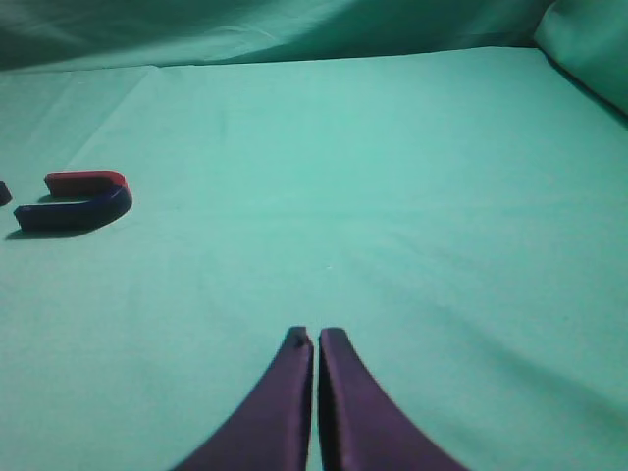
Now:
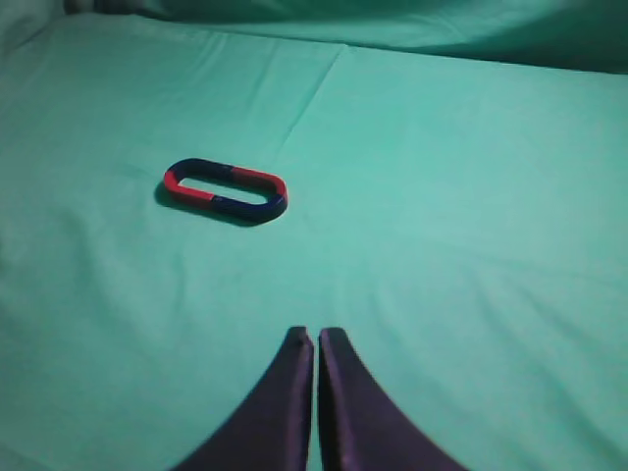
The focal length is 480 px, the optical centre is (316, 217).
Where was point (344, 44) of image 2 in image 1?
[153, 66]
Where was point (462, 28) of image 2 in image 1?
[275, 31]
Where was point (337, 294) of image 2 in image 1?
[149, 299]
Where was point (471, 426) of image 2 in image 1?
hidden
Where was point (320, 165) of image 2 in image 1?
[125, 169]
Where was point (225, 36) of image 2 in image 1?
[8, 79]
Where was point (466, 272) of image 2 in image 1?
[319, 236]
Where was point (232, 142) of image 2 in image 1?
[5, 168]
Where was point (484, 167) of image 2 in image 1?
[321, 139]
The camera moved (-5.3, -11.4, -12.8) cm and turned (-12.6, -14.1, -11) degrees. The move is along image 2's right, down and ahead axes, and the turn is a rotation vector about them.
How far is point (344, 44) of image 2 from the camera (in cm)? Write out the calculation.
Same point in image 1: (153, 66)
Lens distortion: small
With the camera's turn undone = (153, 66) rotated by (12.6, 14.1, 11) degrees = (310, -70)
Shift in y = -70 − 44 = -114 px
Pixels from centre = -70 − 217 = -287 px
Depth = (focal length × move down − pixels from centre × move ahead) ÷ shift = (480 × (-11.4) − (-287) × (-12.8)) ÷ (-114) = (-5472 − 3673.6) ÷ (-114) = -9145.6 ÷ (-114) = 80.2 cm
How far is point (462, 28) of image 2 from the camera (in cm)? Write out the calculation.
Same point in image 1: (275, 31)
Lens distortion: small
With the camera's turn undone = (275, 31) rotated by (12.6, 14.1, 11) degrees = (449, -102)
Shift in y = -102 − 28 = -130 px
Pixels from centre = -102 − 217 = -319 px
Depth = (focal length × move down − pixels from centre × move ahead) ÷ shift = (480 × (-11.4) − (-319) × (-12.8)) ÷ (-130) = (-5472 − 4083.2) ÷ (-130) = -9555.2 ÷ (-130) = 73.5 cm
